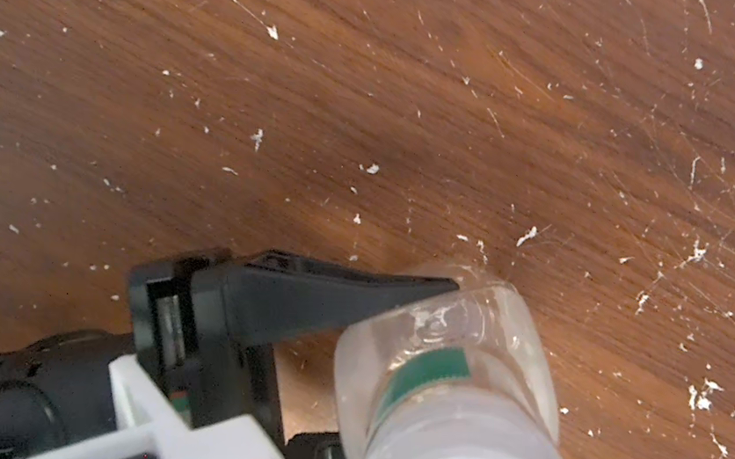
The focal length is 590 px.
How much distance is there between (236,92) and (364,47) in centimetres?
6.7

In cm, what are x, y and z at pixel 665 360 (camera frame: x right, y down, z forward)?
(15.4, 6.3, 28.8)

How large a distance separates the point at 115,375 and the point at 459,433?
0.375 ft

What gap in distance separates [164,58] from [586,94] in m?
0.212

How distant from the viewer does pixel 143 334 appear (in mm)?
175

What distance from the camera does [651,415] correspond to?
0.948 feet

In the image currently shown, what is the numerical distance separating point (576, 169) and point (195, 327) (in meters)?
0.200

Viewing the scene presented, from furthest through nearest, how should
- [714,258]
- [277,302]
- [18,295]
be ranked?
[18,295] > [714,258] > [277,302]

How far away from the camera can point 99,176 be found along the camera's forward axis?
30.4 centimetres

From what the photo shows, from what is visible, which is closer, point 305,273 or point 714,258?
point 305,273

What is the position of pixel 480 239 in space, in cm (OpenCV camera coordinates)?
(5.9, 0.5, 29.3)

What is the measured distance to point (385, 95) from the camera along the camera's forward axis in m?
0.296

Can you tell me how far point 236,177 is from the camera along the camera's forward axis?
0.300 metres

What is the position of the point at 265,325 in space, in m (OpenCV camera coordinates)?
(-0.029, 0.027, 0.184)

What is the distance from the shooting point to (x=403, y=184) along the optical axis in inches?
11.63

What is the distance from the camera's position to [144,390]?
6.12 inches

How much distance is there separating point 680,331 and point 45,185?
0.322 meters

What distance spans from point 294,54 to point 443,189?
9.8 centimetres

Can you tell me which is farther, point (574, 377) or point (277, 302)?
point (574, 377)

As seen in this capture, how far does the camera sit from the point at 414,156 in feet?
0.968

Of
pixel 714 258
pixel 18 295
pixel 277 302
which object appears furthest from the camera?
pixel 18 295

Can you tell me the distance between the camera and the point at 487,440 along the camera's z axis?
0.087 m

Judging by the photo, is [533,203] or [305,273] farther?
[533,203]
